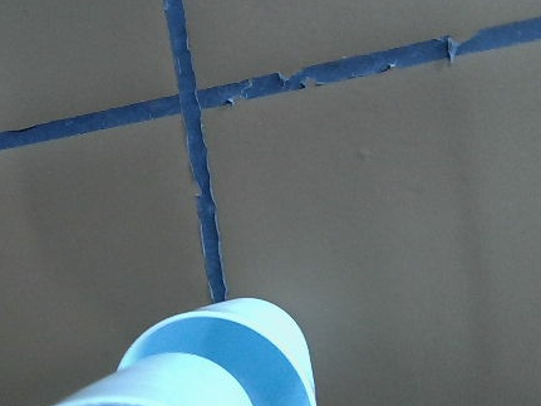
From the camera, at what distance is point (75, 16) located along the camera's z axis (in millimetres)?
300

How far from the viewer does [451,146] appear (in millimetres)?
272

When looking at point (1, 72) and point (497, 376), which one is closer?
point (497, 376)

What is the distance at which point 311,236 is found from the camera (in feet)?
0.93

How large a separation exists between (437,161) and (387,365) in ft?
0.32

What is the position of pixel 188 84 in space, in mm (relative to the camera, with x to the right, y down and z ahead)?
(-41, -60, 291)

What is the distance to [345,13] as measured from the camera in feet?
0.91

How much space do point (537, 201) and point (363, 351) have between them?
0.10 m

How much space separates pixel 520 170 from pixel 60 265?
232 mm

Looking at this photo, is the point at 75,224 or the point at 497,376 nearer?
the point at 497,376

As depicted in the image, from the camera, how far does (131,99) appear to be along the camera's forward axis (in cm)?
29.6

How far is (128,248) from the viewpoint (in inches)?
11.77

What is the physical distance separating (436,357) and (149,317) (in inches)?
5.54

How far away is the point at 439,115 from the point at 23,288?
23.3cm

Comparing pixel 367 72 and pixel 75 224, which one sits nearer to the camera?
pixel 367 72

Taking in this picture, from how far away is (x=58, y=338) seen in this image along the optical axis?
307 millimetres

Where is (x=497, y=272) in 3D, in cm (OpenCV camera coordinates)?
(10.1, 3.1, 27.0)

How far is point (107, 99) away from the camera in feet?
0.98

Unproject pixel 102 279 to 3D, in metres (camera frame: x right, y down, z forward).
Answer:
(-0.089, 0.041, 0.302)

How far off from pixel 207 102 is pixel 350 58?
72 mm

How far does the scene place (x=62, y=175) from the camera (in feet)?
1.00
